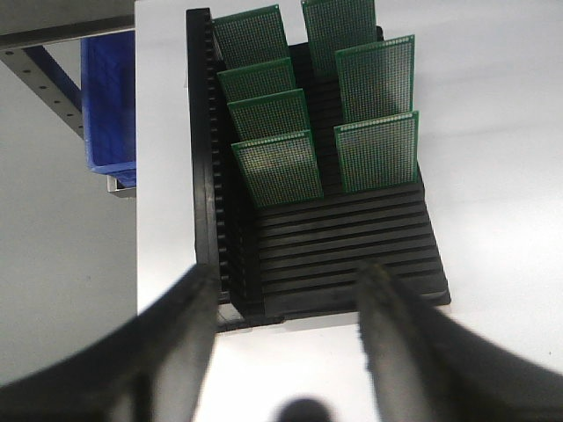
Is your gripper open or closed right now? Your gripper is open, with a gap between its two fingers.
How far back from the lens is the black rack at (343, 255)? Around 0.343 meters.
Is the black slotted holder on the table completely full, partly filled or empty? It is partly filled, with the slots nearest you left empty.
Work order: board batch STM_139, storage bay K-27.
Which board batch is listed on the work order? STM_139
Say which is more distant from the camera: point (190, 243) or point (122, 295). Point (122, 295) is the farther one.
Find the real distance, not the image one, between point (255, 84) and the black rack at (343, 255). Straight line: 0.154 meters.
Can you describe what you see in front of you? A black slotted rack sits on a white surface, holding several green boards with a grid pattern standing in two columns. A blue bin is off to the left beyond the table's edge, next to a dark metal bar. Your blurry gripper fingers are at the bottom of the view.
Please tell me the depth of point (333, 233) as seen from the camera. Point (333, 233) sits about 0.350 meters away.
